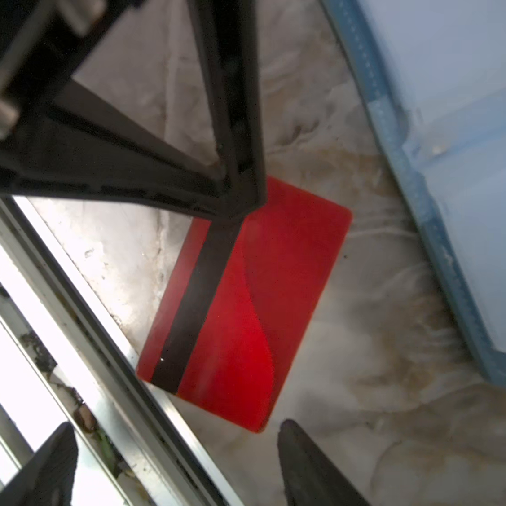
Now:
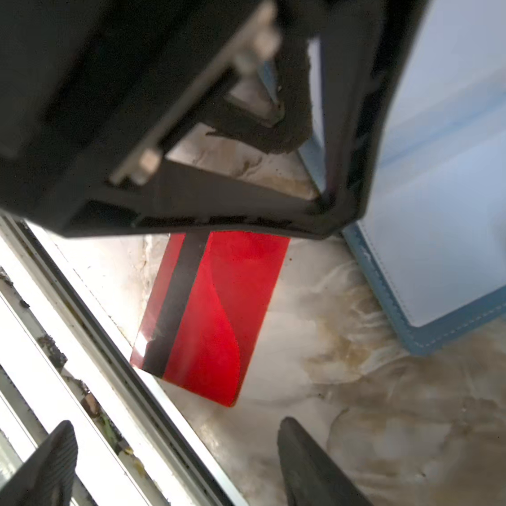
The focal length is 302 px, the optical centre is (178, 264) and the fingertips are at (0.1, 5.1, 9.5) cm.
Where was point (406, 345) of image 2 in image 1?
[485, 373]
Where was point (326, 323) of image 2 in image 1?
[384, 338]
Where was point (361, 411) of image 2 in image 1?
[417, 445]
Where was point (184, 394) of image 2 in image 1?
[201, 415]
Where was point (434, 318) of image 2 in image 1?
out of view
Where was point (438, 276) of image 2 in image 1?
out of view
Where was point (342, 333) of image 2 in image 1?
[402, 351]
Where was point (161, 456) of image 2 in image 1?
[169, 481]
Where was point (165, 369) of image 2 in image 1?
[180, 383]
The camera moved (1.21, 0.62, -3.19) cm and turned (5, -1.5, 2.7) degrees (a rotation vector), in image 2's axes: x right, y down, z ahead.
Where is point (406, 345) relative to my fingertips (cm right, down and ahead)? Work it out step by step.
In image 1: (485, 373)
Lens distortion: small
Without the rotation = (485, 373) rotated by (-5, 1.5, -2.7) degrees = (519, 391)
Parallax in x = 519 − 406 = 113 px
Pixels from centre = 519 − 178 = 341 px
Depth = (focal length × move right − pixels from centre × move ahead) ÷ parallax = (302 × 1.21 − 341 × (-3.19)) ÷ 113 = (365.42 − (-1087.79)) ÷ 113 = 1453.21 ÷ 113 = 12.9 cm
Right of the camera ≈ 9.8 cm
Down from the camera ≈ 3.3 cm
Offset = (right, down, depth) − fingertips = (9.8, 3.3, 12.9) − (0.1, 5.1, 9.5) = (9.7, -1.8, 3.4) cm
Would closing now pinch that exact spot? no
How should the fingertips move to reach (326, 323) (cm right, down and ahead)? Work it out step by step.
In image 1: (384, 338)
Lens distortion: small
Without the rotation = (384, 338) rotated by (-5, 1.5, -2.7) degrees = (405, 358)
Parallax in x = 405 − 326 = 79 px
Pixels from centre = 405 − 178 = 227 px
Depth = (focal length × move right − pixels from centre × move ahead) ÷ parallax = (302 × 1.21 − 227 × (-3.19)) ÷ 79 = (365.42 − (-724.13)) ÷ 79 = 1089.55 ÷ 79 = 13.8 cm
Right of the camera ≈ 6.8 cm
Down from the camera ≈ 2.5 cm
Offset = (right, down, depth) − fingertips = (6.8, 2.5, 13.8) − (0.1, 5.1, 9.5) = (6.7, -2.6, 4.3) cm
Would closing now pinch that exact spot? no
